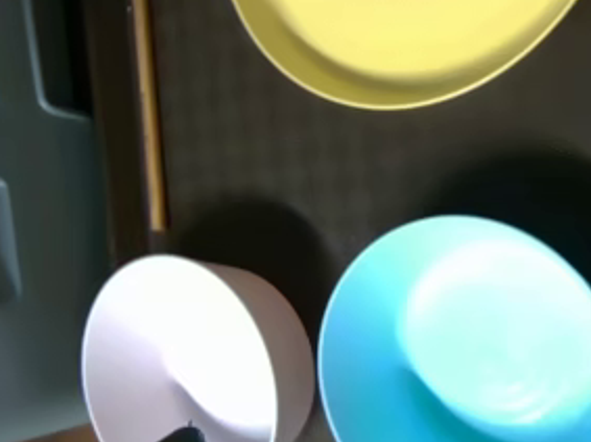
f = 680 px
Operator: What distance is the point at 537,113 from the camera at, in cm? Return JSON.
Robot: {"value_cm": 26.0}
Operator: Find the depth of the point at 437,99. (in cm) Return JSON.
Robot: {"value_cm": 26.8}
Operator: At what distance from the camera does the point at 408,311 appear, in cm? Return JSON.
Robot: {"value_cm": 28.1}
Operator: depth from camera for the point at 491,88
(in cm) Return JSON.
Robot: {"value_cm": 27.1}
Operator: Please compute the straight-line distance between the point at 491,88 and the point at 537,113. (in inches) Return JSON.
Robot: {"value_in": 0.9}
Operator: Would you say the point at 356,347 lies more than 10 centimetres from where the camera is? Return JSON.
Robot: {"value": true}
